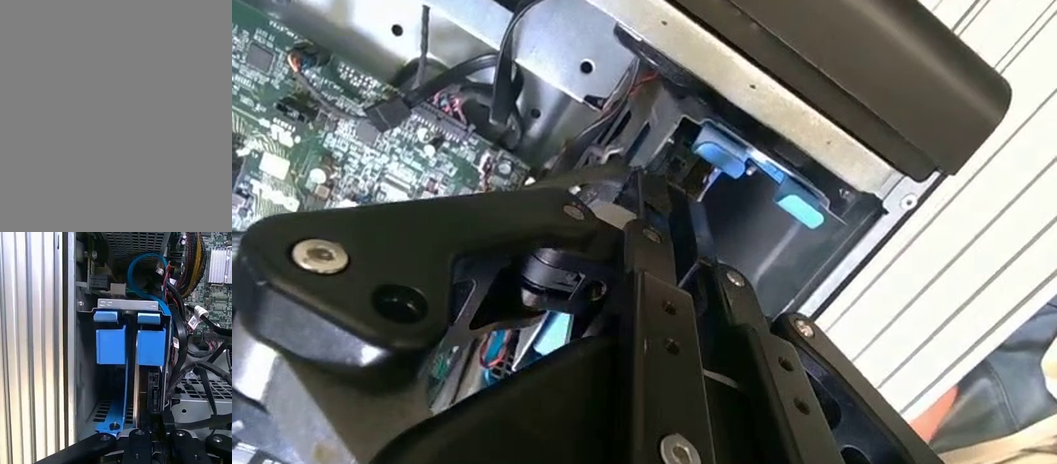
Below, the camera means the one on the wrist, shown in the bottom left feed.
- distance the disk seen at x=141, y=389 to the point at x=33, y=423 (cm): 24.9
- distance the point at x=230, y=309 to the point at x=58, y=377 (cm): 26.5
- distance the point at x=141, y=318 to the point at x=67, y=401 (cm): 8.0
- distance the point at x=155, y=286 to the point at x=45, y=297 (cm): 17.5
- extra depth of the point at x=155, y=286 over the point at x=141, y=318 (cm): 6.6
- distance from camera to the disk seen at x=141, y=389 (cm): 16.8
